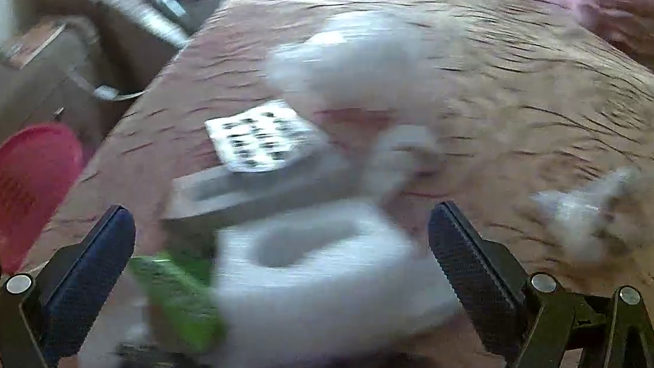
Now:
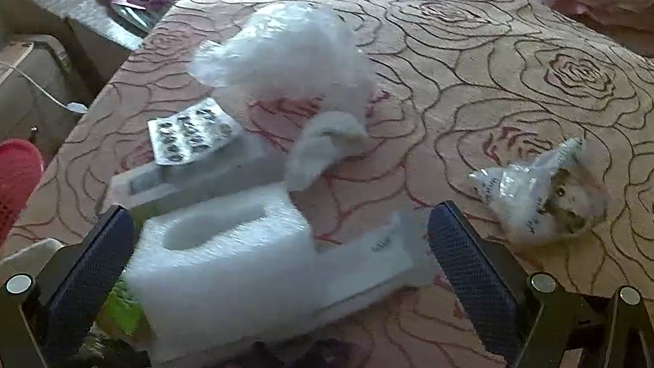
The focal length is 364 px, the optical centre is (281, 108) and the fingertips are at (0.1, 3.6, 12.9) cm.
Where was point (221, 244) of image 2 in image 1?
[314, 262]
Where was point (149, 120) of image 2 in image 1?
[208, 119]
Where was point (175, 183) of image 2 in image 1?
[248, 191]
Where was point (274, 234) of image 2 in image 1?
[374, 253]
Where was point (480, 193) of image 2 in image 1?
[540, 215]
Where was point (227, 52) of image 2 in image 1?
[305, 56]
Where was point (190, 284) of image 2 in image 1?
[280, 300]
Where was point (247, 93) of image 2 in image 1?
[322, 99]
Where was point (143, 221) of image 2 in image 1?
[214, 231]
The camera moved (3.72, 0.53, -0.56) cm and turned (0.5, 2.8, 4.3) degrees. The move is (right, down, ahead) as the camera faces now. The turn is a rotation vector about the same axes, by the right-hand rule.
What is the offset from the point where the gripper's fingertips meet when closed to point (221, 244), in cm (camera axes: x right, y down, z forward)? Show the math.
In image 1: (314, 262)
Lens distortion: too large to triangulate
Depth by eye ≈ 13.7 cm
Right of the camera ≈ -2.4 cm
Down from the camera ≈ 5.4 cm
Offset = (right, down, depth) − fingertips = (-2.4, 5.4, 13.7) − (0.1, 3.6, 12.9) = (-2.5, 1.8, 0.8) cm
Between the fingers? no
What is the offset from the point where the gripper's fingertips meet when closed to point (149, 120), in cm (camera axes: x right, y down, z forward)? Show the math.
In image 1: (208, 119)
Lens distortion: too large to triangulate
Depth by eye ≈ 26.6 cm
Right of the camera ≈ -10.1 cm
Down from the camera ≈ 0.9 cm
Offset = (right, down, depth) − fingertips = (-10.1, 0.9, 26.6) − (0.1, 3.6, 12.9) = (-10.2, -2.7, 13.7) cm
Between the fingers? no
